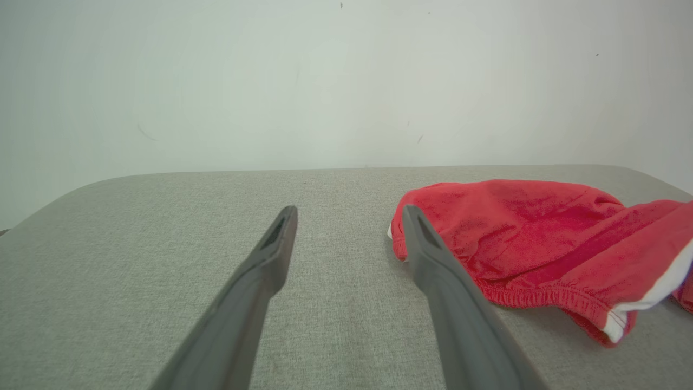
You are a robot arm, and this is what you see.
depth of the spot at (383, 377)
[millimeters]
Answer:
159 millimeters
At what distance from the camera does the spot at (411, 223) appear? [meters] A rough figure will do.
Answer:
0.09 meters
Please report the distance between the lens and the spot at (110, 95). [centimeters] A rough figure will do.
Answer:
46 centimeters
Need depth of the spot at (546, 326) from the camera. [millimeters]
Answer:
188 millimeters
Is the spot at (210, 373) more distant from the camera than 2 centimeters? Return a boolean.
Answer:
True
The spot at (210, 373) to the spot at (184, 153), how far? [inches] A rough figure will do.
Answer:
22 inches
